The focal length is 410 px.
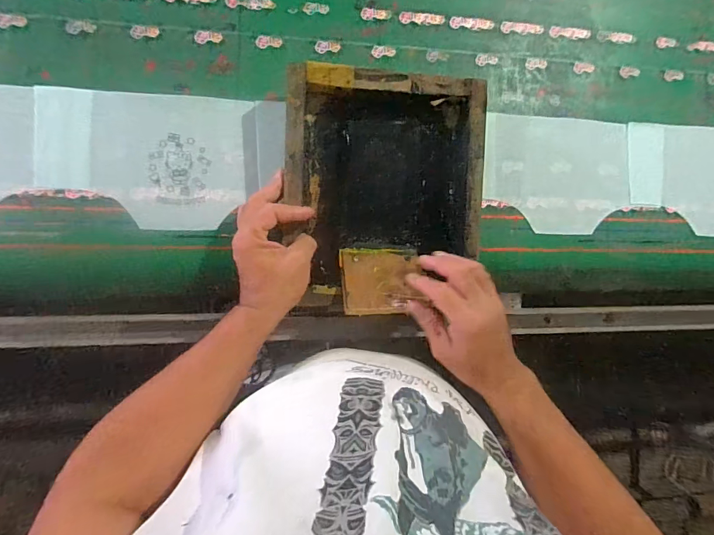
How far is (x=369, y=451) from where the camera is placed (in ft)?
1.042

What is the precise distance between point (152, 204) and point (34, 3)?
0.927 ft

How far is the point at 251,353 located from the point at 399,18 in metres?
0.488

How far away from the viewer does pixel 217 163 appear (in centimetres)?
53.1

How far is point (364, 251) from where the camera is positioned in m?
0.522

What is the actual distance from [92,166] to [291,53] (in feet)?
0.956

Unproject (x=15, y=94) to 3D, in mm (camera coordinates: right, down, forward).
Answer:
(-405, -205, 492)

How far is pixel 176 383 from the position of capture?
404 mm

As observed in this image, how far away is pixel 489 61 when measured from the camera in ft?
1.915

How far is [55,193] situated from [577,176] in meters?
0.703

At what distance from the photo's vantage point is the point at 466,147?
0.521 metres

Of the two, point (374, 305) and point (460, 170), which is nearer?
point (374, 305)

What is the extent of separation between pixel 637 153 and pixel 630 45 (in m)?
0.168

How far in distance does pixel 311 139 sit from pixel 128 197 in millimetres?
240

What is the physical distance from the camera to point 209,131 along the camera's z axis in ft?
1.735

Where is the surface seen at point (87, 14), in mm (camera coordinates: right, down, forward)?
(-337, -317, 518)

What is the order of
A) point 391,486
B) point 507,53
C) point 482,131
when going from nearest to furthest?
point 391,486 < point 482,131 < point 507,53

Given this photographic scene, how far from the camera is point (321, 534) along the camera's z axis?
0.847 feet

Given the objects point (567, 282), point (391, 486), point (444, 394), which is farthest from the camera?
point (567, 282)

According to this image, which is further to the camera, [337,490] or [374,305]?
[374,305]

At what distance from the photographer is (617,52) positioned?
618 mm

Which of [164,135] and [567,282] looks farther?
[567,282]

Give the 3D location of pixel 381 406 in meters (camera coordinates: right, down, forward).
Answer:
(0.022, 0.122, 0.357)
